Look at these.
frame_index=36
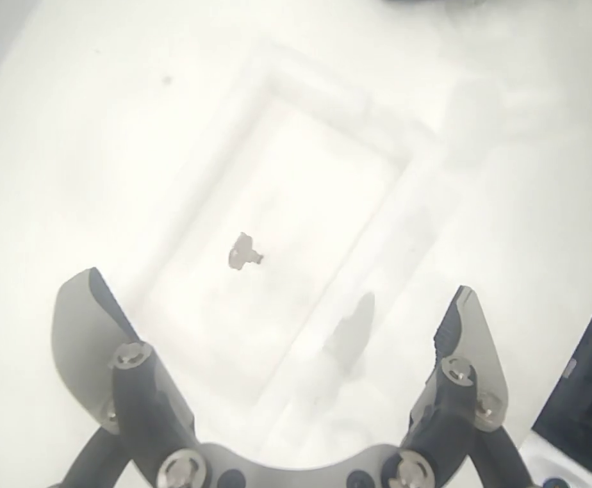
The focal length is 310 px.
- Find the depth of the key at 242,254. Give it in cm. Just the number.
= 26
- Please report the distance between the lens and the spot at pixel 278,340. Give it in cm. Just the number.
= 25
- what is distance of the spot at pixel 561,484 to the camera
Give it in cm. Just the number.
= 45
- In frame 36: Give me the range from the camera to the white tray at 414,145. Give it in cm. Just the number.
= 26
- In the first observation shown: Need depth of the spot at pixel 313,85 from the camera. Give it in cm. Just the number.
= 27
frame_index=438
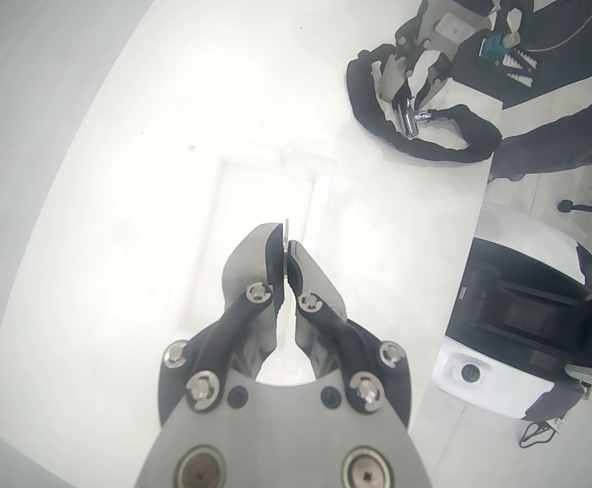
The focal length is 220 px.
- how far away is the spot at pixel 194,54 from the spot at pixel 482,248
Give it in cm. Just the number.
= 84
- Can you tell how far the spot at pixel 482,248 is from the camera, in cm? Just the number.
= 63
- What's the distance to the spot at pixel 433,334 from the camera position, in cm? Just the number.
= 29
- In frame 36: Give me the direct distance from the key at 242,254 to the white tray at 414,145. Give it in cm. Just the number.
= 17
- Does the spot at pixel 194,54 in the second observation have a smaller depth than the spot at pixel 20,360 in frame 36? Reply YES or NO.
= NO
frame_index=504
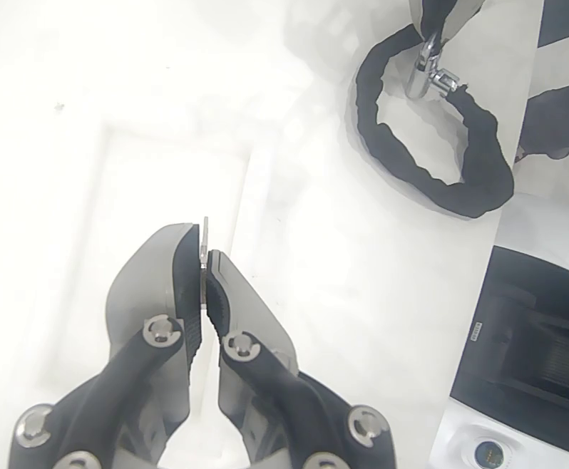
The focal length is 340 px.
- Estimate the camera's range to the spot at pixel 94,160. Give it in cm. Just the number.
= 28
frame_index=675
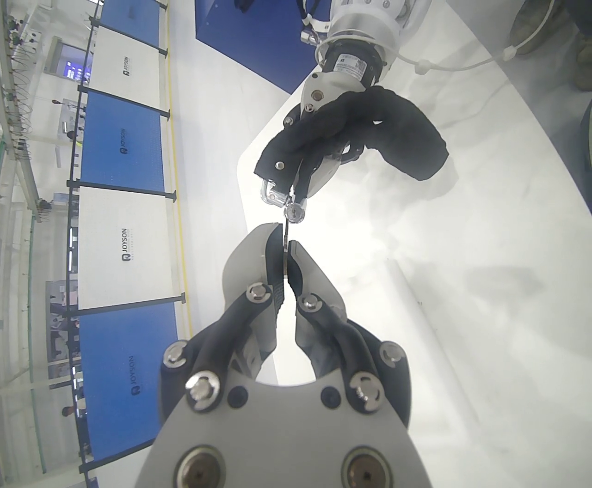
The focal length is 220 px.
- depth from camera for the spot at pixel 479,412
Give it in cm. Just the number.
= 27
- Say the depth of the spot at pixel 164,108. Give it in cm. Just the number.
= 342
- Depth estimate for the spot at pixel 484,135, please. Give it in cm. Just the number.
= 27
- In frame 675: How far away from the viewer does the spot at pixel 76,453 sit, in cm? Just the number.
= 233
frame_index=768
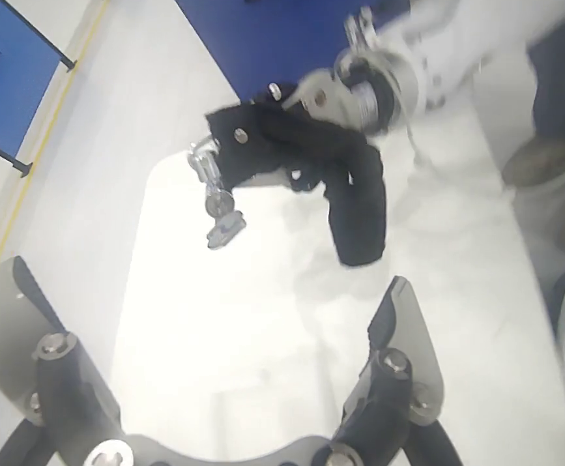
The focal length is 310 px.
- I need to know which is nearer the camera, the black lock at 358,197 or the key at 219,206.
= key
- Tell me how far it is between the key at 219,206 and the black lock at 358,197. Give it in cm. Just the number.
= 11
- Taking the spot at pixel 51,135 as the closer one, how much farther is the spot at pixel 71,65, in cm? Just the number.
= 46
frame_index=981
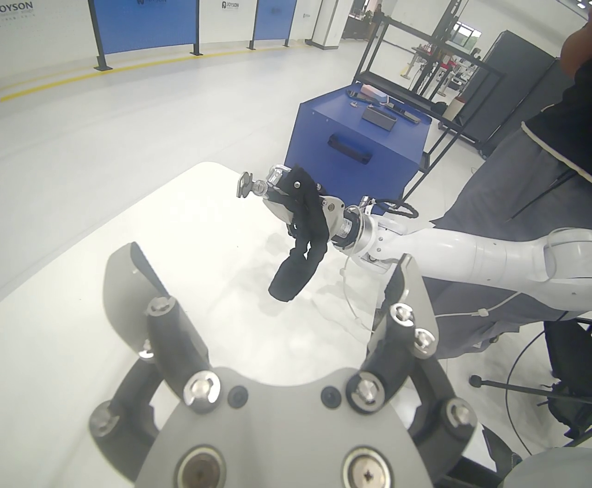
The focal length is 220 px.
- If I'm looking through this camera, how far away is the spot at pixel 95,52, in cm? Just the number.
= 210
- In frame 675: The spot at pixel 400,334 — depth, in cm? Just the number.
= 34
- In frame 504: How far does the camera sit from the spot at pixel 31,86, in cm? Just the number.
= 28
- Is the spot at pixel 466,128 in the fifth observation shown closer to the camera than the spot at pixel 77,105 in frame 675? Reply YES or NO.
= YES
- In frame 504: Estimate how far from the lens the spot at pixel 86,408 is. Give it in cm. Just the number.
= 6
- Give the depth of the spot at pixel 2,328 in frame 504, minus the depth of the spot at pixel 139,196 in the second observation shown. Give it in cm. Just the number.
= -6
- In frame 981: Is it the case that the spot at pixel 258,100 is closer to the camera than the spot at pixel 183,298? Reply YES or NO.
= NO
